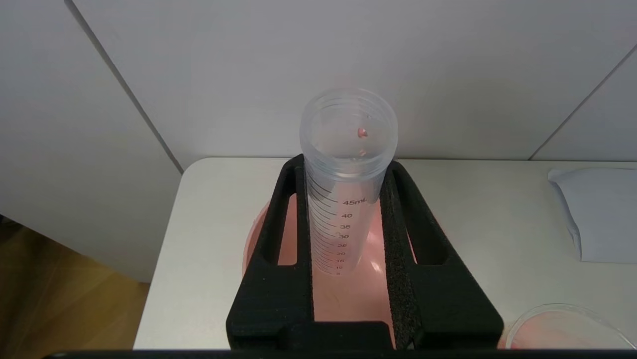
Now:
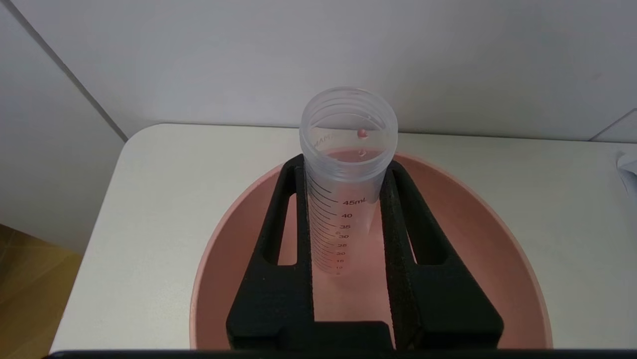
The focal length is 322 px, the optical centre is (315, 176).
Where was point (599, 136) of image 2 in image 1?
[536, 155]
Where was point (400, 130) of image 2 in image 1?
hidden
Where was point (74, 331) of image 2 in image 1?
[157, 299]
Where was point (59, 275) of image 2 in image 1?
[99, 294]
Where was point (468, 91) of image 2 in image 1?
[425, 129]
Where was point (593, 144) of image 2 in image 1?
[531, 162]
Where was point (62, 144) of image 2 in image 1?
[133, 174]
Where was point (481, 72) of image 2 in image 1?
[430, 116]
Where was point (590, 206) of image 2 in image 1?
[526, 209]
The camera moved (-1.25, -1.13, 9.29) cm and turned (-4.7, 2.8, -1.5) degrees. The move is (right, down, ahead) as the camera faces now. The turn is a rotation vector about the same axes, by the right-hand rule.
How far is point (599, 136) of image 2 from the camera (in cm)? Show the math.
In image 1: (536, 155)
Lens distortion: small
Corrected for the turn = (536, 155) rotated by (4.7, -2.8, 1.5) degrees = (516, 135)
Parallax in x = 516 - 599 = -83 px
Pixels from centre = 516 - 315 = 201 px
Depth = (focal length * move right - pixels from centre * move ahead) / parallax = (322 * (-1.25) - 201 * 9.29) / (-83) = (-402.5 - 1867.29) / (-83) = -2269.79 / (-83) = 27.3 cm
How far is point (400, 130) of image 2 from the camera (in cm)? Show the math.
In image 1: hidden, so can't triangulate
Depth ≈ 26.6 cm
